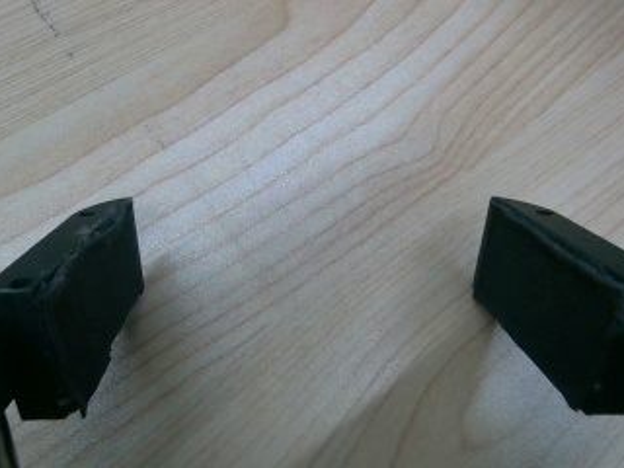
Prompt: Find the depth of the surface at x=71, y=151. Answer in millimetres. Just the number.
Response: 111

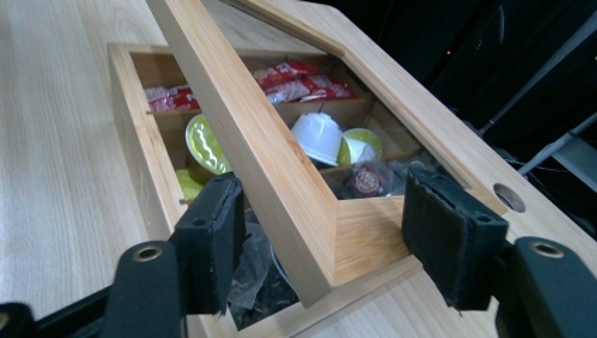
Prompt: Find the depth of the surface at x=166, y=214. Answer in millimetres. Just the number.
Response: 148

